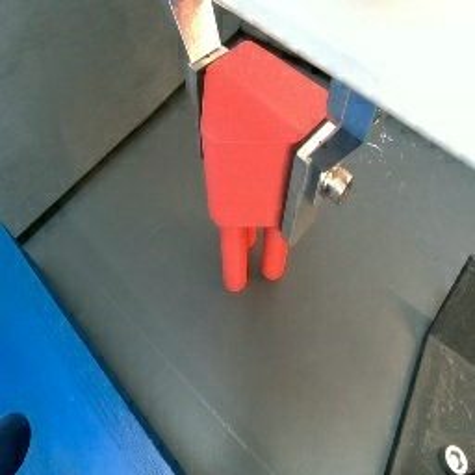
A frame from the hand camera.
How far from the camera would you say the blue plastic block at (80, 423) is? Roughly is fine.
approximately 11 cm

